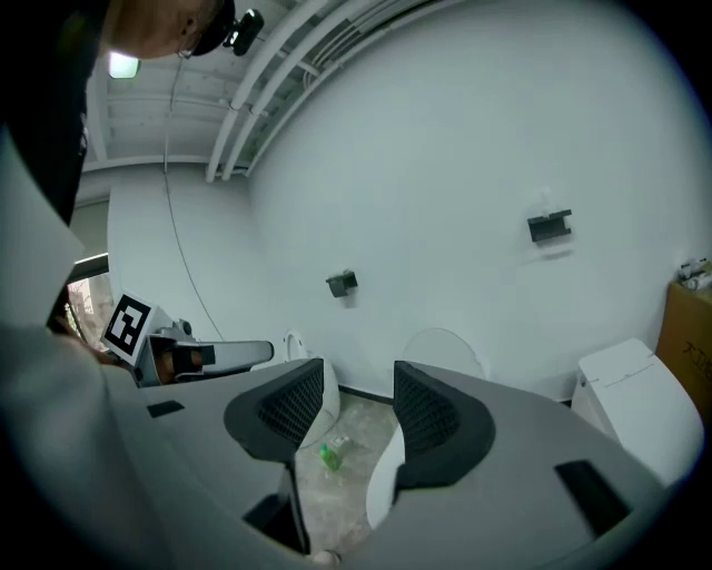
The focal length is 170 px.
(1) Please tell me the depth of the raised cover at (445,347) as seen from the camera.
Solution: Around 56.1 cm.
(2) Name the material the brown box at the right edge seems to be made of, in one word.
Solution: Cardboard
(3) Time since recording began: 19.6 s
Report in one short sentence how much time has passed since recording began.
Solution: 19.6 seconds have passed since recording began.
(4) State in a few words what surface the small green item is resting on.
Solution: A grey floor
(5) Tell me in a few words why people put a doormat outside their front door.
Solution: To wipe dirt off shoes
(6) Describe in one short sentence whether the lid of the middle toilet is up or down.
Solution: The lid of the middle toilet is up.
